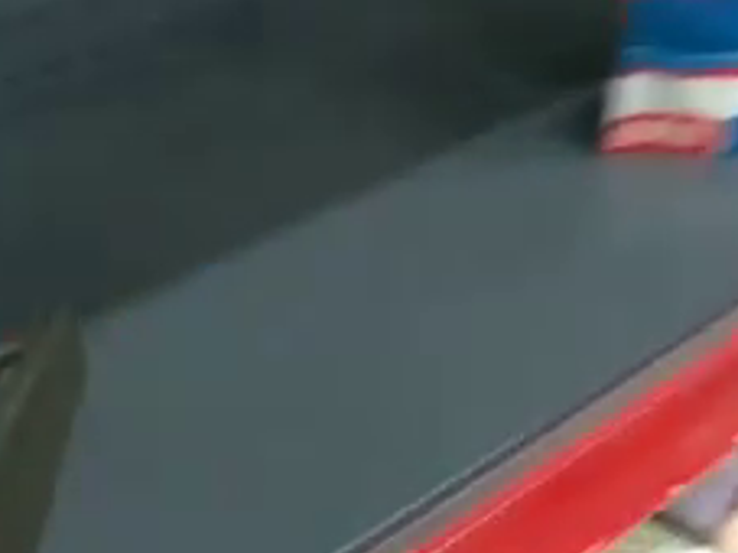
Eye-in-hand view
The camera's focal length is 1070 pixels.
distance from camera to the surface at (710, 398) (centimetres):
35.2
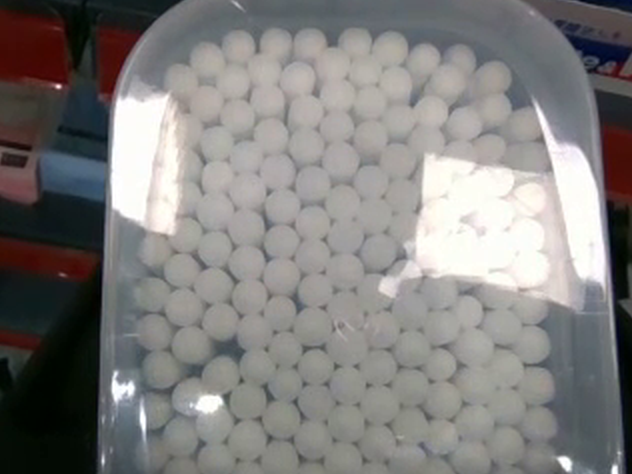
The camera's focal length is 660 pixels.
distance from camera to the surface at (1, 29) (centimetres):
31.6
